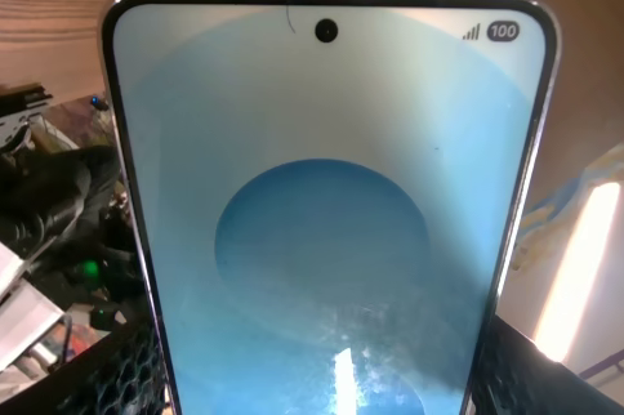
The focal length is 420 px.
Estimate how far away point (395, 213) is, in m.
0.078
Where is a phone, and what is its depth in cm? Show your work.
Location: (329, 114)
Edge pixels: (132, 202), (521, 202)
Size in pixels = 521 - 132 = 389 px
Actual size ≈ 7.1 cm
Distance = focal length · actual size / size in pixels = 420 · 7.1 / 389 = 7.7 cm
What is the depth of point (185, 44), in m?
0.065
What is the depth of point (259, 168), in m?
0.074
